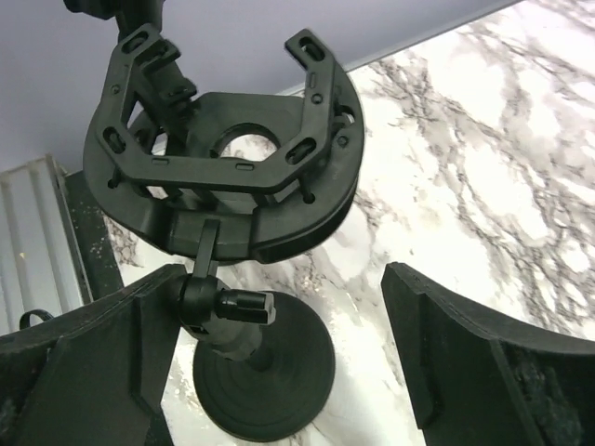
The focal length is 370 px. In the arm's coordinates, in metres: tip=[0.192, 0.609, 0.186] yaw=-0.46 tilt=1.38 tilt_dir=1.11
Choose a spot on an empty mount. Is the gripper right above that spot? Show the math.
Empty mount: pixel (280, 231)
Going straight down, the gripper lands at: (285, 273)
Gap right in the image ≈ 0.000 m
Gap up in the image ≈ 0.004 m
Image right, in the arm's axes = (cos(yaw), sin(yaw)) = (cos(-0.46), sin(-0.46)) = (0.896, -0.444)
Image up, in the arm's axes = (-sin(yaw), cos(yaw)) = (0.444, 0.896)
Move = gap right · image right + gap up · image up = 0.000 · (0.896, -0.444) + 0.004 · (0.444, 0.896) = (0.002, 0.004) m
Target = tip + move = (0.192, 0.609) + (0.002, 0.004) = (0.194, 0.613) m
Distance to move = √(0.002² + 0.004²) = 0.004 m
Lined up (within 0.02 m)? 0.004 < 0.02, so yes
